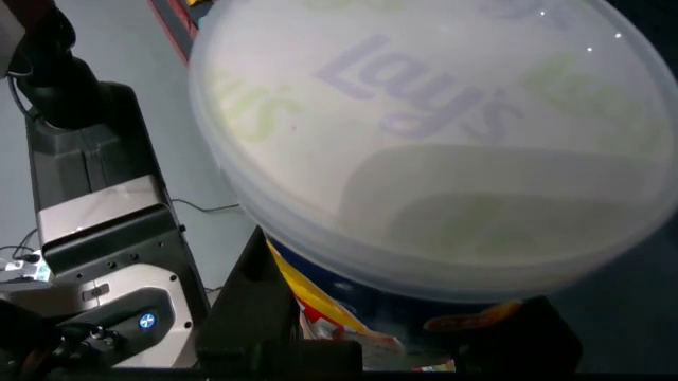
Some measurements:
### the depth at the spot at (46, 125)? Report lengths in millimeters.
about 473 millimeters

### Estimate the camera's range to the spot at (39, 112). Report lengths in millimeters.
about 462 millimeters

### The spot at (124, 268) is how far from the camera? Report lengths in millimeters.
about 421 millimeters

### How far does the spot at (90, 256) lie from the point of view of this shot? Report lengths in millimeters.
about 423 millimeters

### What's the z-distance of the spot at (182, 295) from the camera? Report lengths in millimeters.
about 407 millimeters

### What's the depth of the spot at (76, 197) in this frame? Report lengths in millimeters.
about 443 millimeters

